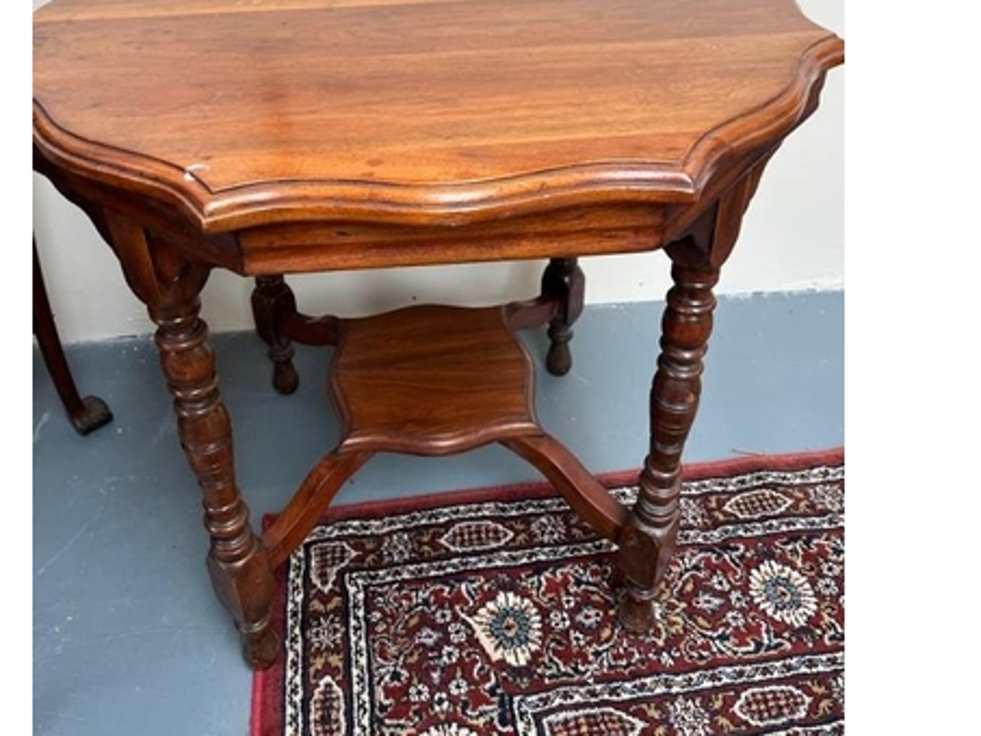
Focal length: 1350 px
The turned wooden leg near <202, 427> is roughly 0.05 m across.
